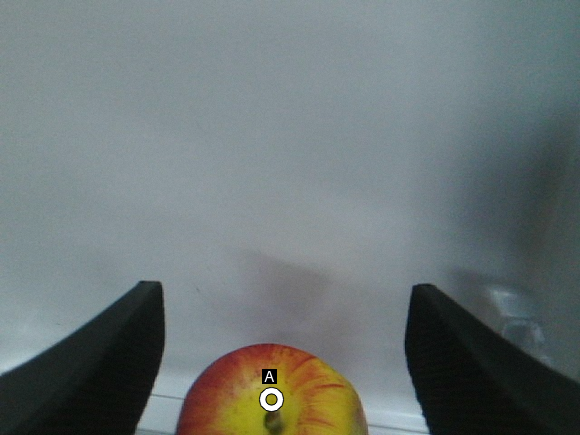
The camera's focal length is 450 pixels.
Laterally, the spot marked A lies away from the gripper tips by 7 mm left.
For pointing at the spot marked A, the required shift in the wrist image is down.
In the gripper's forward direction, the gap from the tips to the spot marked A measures 30 mm.
